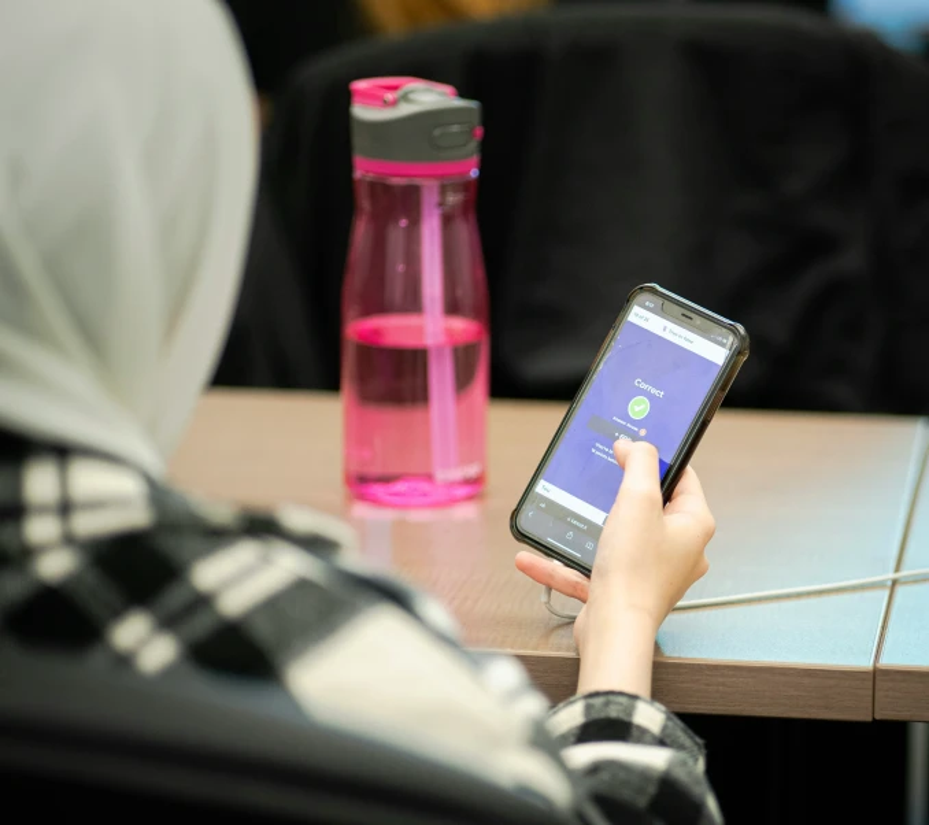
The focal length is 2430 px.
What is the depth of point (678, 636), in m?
1.190
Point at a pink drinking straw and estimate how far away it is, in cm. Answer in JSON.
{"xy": [436, 337], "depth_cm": 137.5}
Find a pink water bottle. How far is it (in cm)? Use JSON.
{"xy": [415, 299], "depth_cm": 137.9}
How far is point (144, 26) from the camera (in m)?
0.990
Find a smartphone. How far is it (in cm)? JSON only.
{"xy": [630, 404], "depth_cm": 125.2}
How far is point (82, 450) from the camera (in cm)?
94.0
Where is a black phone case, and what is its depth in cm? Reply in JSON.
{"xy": [688, 437], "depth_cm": 122.6}
